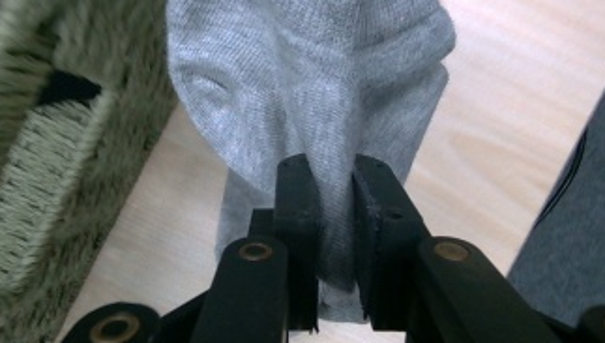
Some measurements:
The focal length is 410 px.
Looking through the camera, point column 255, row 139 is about 11 centimeters away.
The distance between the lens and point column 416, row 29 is 9 centimeters.
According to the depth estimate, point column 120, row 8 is 12 centimeters from the camera.
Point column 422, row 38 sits 9 centimeters from the camera.
